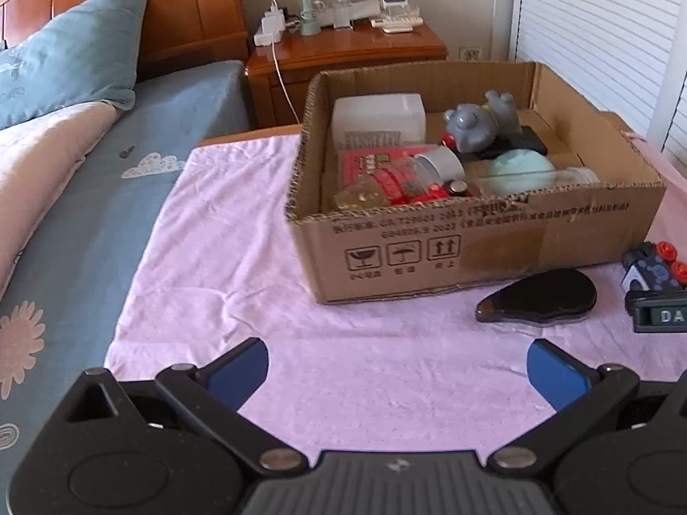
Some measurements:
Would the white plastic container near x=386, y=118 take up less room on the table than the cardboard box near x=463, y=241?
yes
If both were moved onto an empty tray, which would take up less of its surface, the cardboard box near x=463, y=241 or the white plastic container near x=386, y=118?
the white plastic container
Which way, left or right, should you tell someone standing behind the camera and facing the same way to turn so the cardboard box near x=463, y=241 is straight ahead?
right
